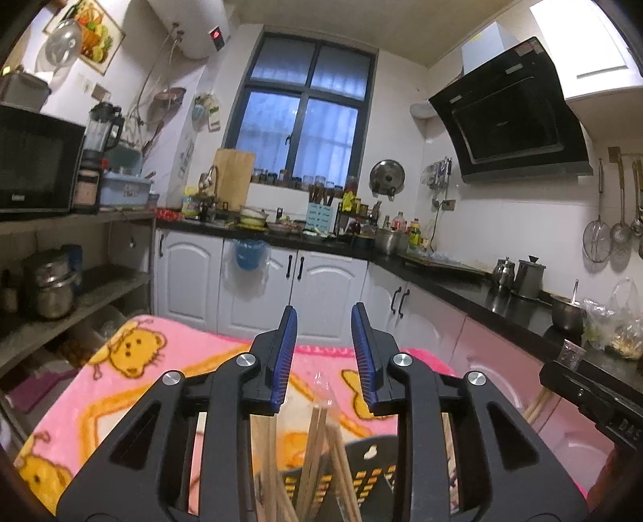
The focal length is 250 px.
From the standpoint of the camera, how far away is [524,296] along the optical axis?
748mm

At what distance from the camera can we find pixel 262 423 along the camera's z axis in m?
0.137

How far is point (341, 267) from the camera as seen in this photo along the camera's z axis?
140.2 cm

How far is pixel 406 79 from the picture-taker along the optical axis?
183.0cm

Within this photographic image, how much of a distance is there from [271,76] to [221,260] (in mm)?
1737

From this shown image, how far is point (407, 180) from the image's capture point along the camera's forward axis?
6.362ft

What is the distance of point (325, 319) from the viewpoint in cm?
144.5

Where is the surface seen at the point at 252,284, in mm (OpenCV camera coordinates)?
(-385, 163, 1340)

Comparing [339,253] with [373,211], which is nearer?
[339,253]

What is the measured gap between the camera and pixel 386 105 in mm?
1849

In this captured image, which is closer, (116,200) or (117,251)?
(116,200)

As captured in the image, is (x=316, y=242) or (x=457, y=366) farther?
(x=316, y=242)

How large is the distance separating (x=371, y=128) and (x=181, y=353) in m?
2.047

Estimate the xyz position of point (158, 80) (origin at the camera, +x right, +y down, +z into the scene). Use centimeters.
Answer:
(-112.6, -121.5, 110.8)

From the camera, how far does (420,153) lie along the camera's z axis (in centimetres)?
193.0

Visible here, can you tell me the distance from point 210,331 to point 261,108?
5.931ft

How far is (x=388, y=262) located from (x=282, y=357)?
1.143 m
